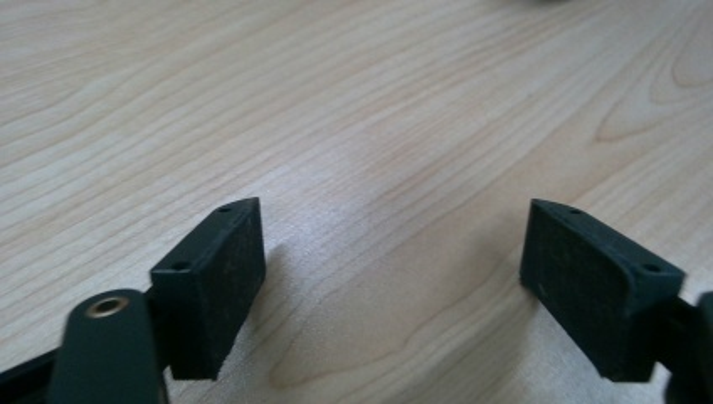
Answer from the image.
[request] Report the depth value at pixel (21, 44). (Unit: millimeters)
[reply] 151 millimeters
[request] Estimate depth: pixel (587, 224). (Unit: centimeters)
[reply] 7.5 centimeters
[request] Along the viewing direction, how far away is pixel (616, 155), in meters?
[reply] 0.123 meters
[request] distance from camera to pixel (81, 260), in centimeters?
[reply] 10.7 centimeters
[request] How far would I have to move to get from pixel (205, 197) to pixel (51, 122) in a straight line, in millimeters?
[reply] 71 millimeters
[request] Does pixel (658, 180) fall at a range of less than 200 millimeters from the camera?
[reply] yes
